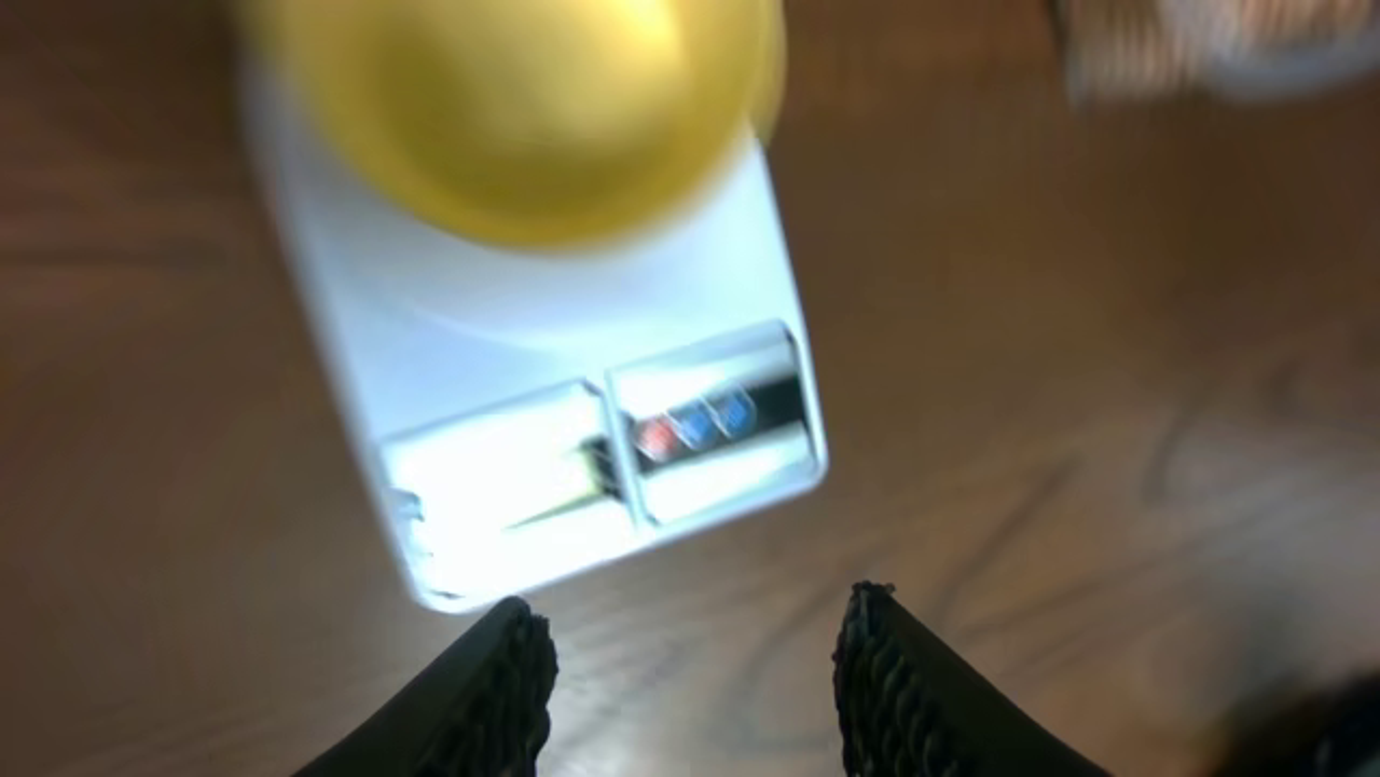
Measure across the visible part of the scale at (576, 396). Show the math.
Actual size ≈ 15.2 cm
Opposite edges: (320, 349), (772, 198)
Size in pixels = √((772 − 320)² + (349 − 198)²) = 477 px
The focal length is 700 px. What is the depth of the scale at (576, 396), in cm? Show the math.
Depth = focal length × actual size / size in pixels = 700 × 15.2 / 477 = 22.3 cm
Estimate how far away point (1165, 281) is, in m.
0.333
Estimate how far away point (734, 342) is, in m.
0.244
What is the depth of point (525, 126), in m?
0.201
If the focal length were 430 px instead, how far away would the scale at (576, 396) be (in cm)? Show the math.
Depth = focal length × actual size / size in pixels = 430 × 15.2 / 477 = 13.7 cm
